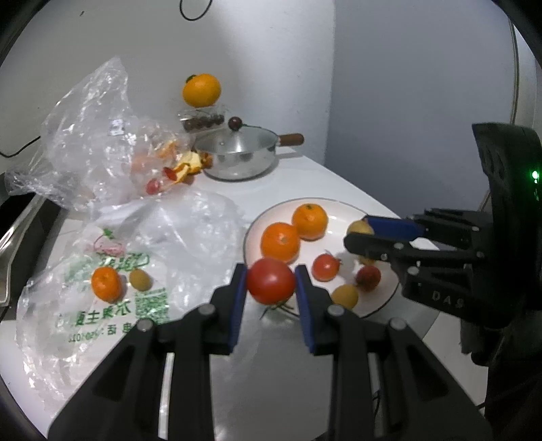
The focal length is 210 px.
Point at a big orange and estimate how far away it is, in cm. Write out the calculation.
Position in the image: (281, 242)
Edge pixels: (261, 236), (299, 246)
Apparent size = √((299 − 261)² + (246 − 236)²) = 39 px
True size ≈ 4.0 cm
Depth = focal length × true size ÷ apparent size = 210 × 4.0 ÷ 39 = 21.5 cm
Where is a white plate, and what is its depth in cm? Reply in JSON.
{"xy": [341, 215], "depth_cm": 27.3}
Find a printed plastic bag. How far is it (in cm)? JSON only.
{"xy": [183, 237], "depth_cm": 19.9}
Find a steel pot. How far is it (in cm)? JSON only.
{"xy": [243, 153], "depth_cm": 33.9}
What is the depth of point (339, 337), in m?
0.063
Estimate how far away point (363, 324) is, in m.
0.071
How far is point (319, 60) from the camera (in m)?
0.605
